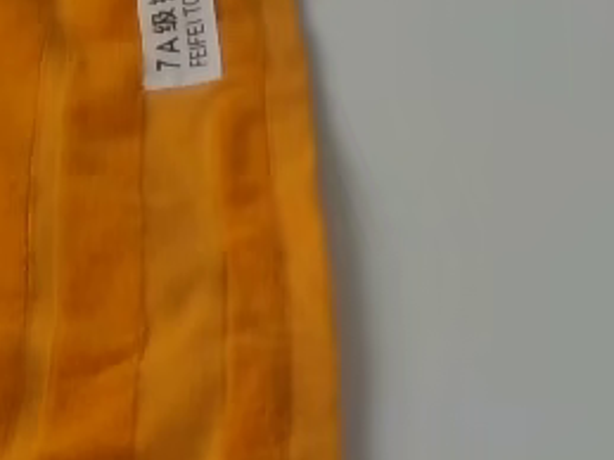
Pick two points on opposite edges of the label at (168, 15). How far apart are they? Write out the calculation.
Actual span ≈ 2.6 cm
Endpoints: (141, 17), (215, 12)
Apparent span = √((215 - 141)² + (17 - 12)²) = 74 px
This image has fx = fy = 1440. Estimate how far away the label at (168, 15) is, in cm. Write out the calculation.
Depth = focal length · actual span / apparent span = 1440 · 2.6 / 74 = 50.6 cm
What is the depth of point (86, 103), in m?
0.492
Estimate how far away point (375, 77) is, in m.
0.510
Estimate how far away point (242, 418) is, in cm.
41.3
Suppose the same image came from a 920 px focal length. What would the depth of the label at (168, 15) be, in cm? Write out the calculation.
Depth = focal length · actual span / apparent span = 920 · 2.6 / 74 = 32.3 cm
